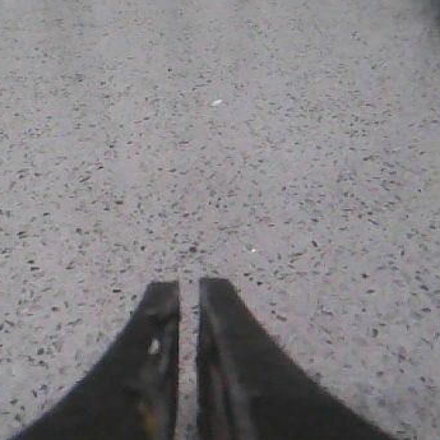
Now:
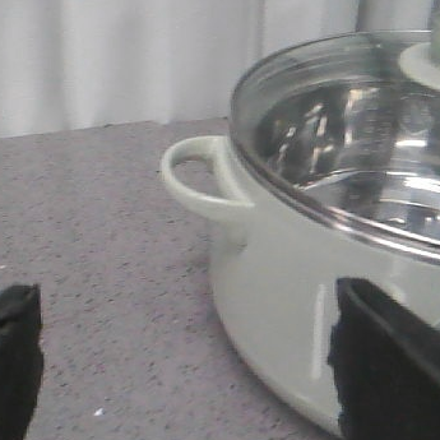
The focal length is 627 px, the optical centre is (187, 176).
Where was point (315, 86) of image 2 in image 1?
out of view
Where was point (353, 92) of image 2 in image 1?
out of view
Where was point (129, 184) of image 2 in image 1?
out of view
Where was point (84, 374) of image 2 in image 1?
[279, 30]
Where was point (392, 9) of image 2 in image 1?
out of view
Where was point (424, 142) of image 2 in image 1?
out of view
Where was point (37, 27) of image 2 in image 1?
out of view
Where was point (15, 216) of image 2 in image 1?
out of view
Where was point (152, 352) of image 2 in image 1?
[354, 25]
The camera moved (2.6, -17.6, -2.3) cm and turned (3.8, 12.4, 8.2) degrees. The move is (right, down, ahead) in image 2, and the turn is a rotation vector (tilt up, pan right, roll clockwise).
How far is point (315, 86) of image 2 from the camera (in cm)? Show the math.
Same point in image 1: out of view, so can't triangulate
Depth by eye: about 41.2 cm
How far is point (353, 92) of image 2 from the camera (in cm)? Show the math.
Same point in image 1: out of view, so can't triangulate
Depth by eye: about 42.3 cm
